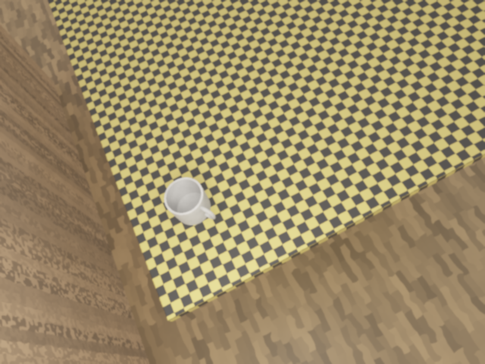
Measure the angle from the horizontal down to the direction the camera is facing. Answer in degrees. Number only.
64

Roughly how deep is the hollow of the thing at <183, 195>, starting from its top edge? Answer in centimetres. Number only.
7.9

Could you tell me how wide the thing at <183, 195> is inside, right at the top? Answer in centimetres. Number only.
8.6

